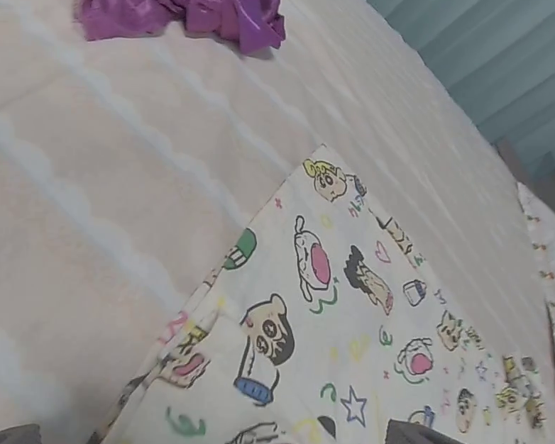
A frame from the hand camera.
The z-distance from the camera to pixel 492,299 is 51 cm.
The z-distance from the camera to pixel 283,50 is 41 cm.
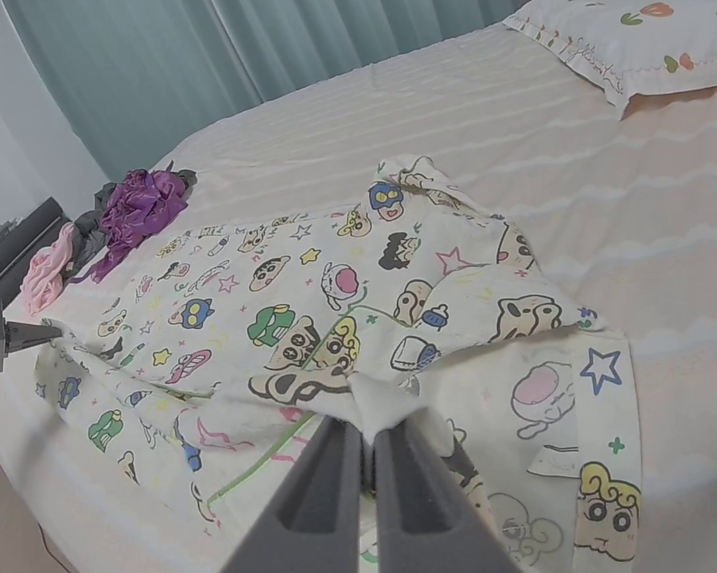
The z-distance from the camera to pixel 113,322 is 44 cm.
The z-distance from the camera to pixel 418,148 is 44 cm.
